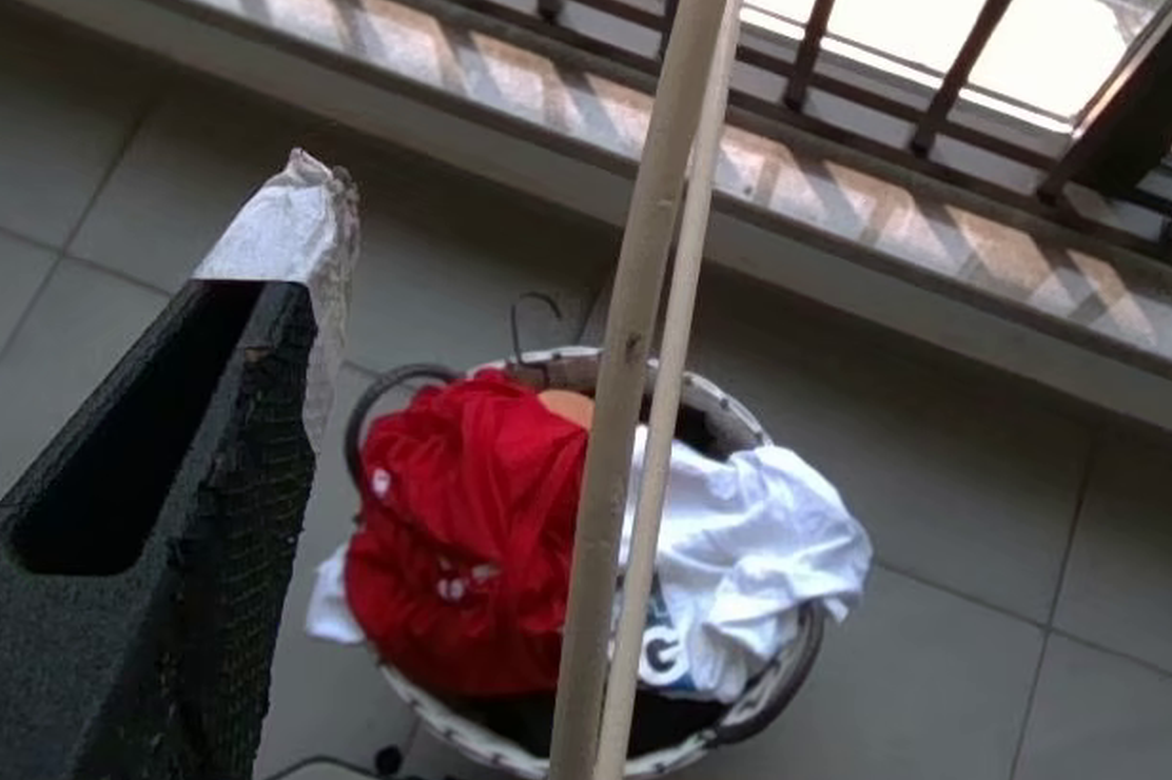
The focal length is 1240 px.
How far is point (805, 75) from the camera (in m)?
1.124
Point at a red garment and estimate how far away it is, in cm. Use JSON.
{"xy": [455, 577], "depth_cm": 91.6}
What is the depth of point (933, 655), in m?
1.297
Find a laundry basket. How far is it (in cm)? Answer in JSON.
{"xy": [558, 368], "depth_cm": 105.8}
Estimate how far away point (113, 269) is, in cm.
139.7
